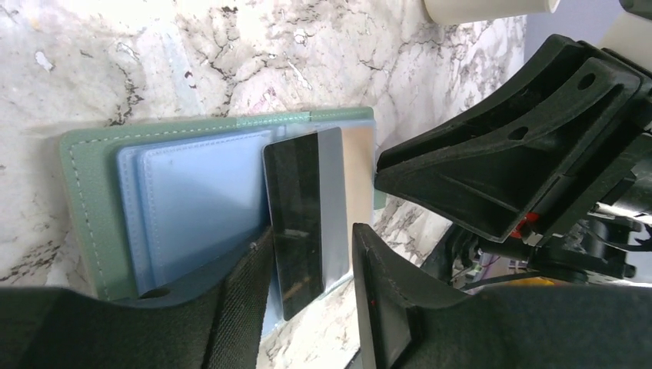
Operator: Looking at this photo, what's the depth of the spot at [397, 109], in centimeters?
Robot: Around 23.7 cm.
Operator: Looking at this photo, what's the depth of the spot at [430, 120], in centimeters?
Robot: Around 28.5 cm.
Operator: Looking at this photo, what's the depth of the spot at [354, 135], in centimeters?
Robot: Around 18.0 cm.
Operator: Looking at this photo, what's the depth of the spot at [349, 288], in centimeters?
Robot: Around 22.4 cm.
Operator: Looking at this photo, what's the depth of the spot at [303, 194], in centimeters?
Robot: Around 15.5 cm.
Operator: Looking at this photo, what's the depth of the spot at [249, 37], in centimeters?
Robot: Around 13.3 cm.
